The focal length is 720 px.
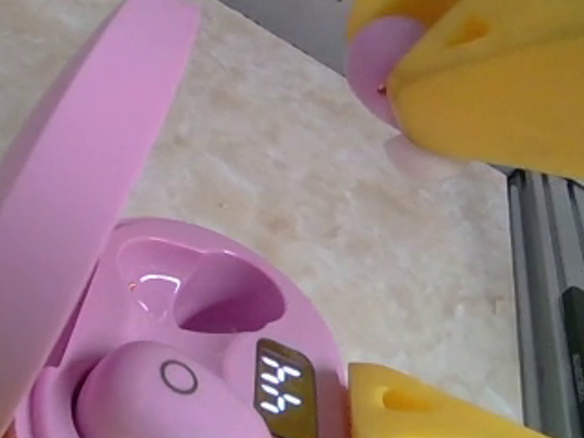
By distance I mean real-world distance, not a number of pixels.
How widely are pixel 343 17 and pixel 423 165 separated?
0.645 metres

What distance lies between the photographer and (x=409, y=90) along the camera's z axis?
0.341ft

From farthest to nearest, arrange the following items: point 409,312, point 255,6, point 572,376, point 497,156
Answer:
point 255,6
point 572,376
point 409,312
point 497,156

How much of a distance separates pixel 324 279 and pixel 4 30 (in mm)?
267

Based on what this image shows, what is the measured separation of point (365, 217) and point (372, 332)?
0.364 ft

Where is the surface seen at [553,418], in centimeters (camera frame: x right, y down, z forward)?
(15.1, 11.6, 46.7)

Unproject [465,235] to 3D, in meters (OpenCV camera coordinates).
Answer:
(0.129, 0.011, 0.576)

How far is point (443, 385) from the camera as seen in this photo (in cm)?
43.2

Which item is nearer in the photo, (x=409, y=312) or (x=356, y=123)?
(x=409, y=312)

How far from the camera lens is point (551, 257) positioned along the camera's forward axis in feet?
2.049

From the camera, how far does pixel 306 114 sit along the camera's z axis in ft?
1.936

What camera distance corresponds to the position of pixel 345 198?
1.718ft

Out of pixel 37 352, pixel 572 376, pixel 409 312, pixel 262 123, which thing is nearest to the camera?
pixel 37 352

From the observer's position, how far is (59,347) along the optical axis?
0.078 meters

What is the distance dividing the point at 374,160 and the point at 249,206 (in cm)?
16.5

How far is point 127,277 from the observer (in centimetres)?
9.7

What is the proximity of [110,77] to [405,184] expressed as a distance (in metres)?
0.536

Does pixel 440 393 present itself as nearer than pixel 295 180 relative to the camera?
Yes

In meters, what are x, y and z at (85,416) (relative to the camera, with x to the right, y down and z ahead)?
(-0.020, 0.019, 0.071)

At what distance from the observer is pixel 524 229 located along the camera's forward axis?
66.4 centimetres

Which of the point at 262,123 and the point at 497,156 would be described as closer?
the point at 497,156

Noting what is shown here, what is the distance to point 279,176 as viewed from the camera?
501mm
